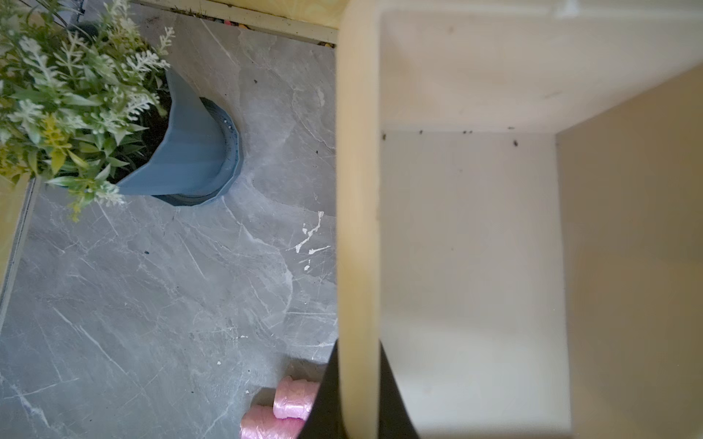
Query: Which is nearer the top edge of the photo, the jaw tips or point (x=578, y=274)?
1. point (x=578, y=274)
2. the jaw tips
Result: 1.
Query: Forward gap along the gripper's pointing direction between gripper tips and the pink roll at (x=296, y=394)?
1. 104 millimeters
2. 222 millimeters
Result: 1.
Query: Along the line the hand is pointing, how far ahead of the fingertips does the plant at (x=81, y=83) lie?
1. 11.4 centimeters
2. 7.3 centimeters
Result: 1.
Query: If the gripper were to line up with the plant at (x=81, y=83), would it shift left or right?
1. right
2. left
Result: 2.
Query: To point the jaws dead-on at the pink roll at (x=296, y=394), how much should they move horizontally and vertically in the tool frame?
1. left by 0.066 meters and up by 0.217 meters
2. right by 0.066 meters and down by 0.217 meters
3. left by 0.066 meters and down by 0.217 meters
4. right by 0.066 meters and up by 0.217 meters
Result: 3.
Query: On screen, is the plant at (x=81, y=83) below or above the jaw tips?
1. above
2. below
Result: 1.
